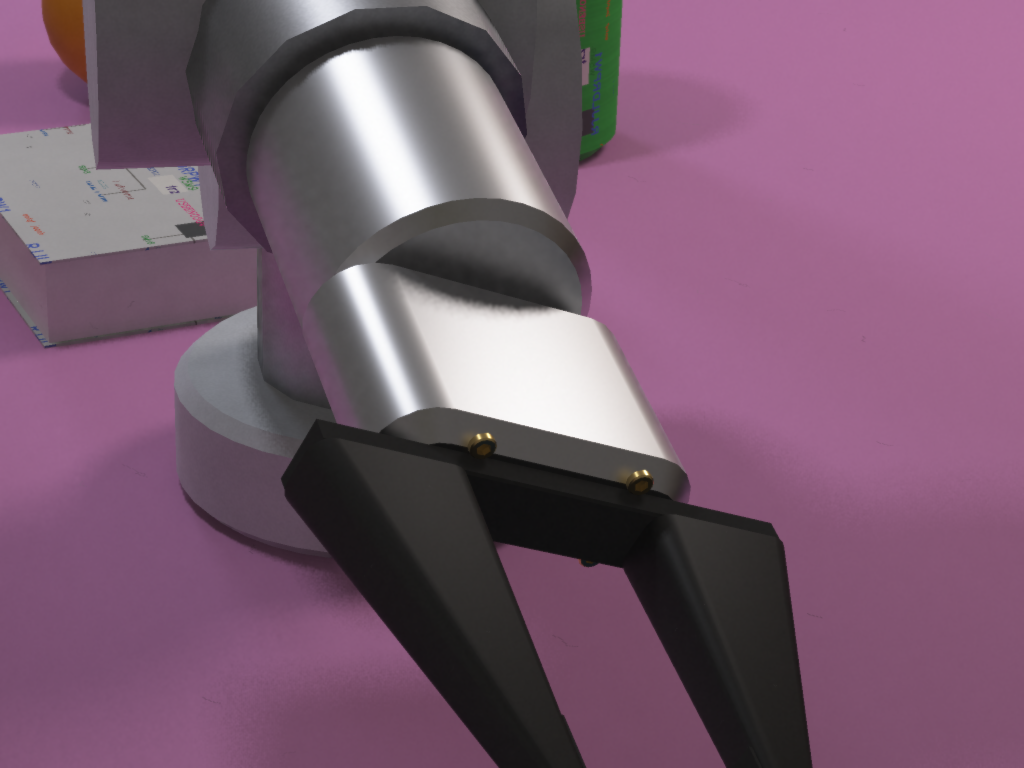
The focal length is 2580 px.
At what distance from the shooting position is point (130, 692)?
0.64m

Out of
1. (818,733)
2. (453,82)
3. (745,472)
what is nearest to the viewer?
(453,82)

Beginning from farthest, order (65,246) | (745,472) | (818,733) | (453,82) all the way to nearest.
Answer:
1. (65,246)
2. (745,472)
3. (818,733)
4. (453,82)

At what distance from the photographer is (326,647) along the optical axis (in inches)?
26.19

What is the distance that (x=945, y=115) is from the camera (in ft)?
3.48

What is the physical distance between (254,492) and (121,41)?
0.618 ft

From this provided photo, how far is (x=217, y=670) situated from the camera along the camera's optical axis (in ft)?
2.14

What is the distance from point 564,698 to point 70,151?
0.35 m

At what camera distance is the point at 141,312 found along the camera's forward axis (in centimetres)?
83.7

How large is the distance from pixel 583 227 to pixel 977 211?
0.15 m

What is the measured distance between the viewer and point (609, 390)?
0.48 meters

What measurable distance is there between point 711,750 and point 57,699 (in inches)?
6.37

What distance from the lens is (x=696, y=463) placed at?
0.77 metres

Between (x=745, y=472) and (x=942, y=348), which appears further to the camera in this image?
(x=942, y=348)

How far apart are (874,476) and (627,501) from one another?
0.31 metres

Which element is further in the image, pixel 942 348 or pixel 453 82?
pixel 942 348

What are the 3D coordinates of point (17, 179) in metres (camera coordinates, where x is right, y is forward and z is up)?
(-0.168, 0.878, 0.070)

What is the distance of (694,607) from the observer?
44.8cm

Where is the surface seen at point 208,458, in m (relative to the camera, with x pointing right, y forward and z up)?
(-0.084, 0.713, -0.021)

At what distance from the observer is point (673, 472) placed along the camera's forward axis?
47.1cm

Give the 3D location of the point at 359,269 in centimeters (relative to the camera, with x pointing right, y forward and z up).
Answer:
(-2.8, 47.3, 2.1)

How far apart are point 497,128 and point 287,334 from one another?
0.705 ft

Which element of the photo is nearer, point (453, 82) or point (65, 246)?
point (453, 82)
